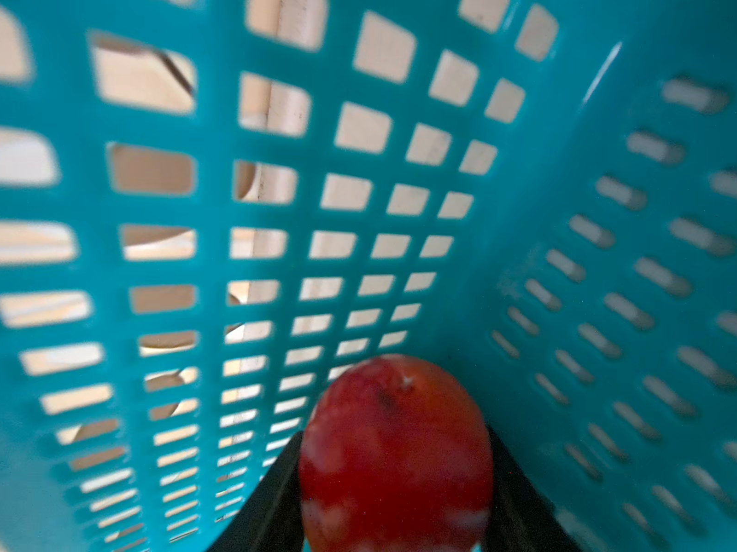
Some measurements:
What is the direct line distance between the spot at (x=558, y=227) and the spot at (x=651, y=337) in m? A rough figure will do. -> 0.03 metres
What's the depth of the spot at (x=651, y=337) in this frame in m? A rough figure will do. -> 0.06 metres
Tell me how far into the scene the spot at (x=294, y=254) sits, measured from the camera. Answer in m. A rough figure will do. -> 0.07 metres
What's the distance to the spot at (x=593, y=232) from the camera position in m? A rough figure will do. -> 0.07 metres
